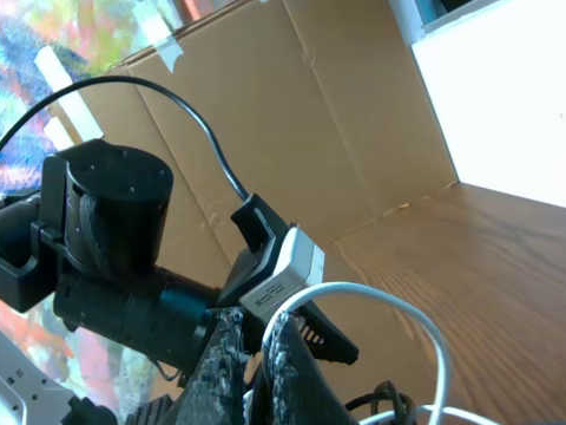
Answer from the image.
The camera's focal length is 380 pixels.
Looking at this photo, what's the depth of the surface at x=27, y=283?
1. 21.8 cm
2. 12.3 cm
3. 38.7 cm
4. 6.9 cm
1

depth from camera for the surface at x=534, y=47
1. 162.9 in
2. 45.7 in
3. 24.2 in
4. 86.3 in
3

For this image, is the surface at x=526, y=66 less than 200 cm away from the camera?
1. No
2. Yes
2

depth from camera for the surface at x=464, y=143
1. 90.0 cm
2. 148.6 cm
1

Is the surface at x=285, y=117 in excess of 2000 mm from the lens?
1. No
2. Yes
1

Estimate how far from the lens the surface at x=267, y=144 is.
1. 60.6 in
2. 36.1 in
2

